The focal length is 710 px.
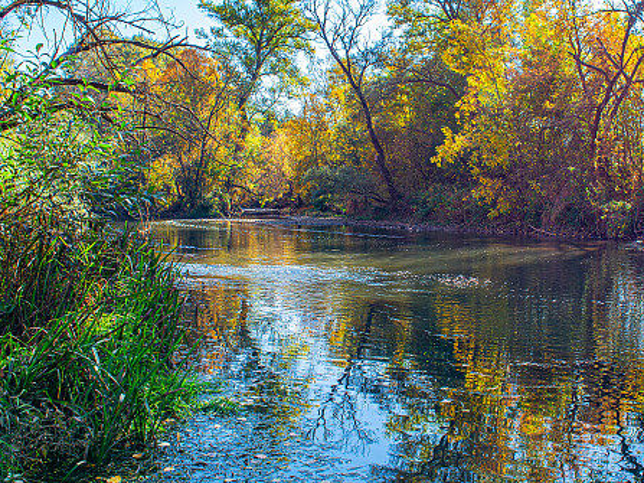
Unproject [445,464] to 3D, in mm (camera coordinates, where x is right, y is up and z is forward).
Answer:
(936, -1679, 5310)

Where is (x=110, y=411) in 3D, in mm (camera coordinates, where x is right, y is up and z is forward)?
(-1556, -1267, 5617)

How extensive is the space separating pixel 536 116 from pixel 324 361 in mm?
24351

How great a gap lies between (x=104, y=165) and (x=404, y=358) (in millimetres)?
4141

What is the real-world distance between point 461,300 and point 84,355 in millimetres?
8439

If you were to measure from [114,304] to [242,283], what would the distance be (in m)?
7.55

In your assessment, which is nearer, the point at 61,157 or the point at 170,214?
the point at 61,157

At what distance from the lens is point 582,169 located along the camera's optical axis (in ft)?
93.3

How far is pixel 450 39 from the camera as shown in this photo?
36.5 m

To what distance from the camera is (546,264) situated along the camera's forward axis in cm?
1877

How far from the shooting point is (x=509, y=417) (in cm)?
634

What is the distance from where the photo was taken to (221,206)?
4577 centimetres

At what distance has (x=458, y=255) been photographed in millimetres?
21489

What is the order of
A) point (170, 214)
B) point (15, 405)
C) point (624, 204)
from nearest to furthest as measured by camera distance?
point (15, 405) → point (624, 204) → point (170, 214)

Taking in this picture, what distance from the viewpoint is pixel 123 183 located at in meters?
7.99

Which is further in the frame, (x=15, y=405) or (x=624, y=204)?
(x=624, y=204)

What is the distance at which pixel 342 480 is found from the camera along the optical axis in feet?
16.7

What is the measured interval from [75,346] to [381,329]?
5.35 meters

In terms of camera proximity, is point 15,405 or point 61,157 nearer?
point 15,405

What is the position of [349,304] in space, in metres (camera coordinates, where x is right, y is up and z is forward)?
(0.50, -1.11, 12.58)

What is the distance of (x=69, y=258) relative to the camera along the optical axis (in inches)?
272

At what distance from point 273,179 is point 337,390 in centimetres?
4159

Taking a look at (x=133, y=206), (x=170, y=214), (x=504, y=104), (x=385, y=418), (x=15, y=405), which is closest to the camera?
(x=15, y=405)
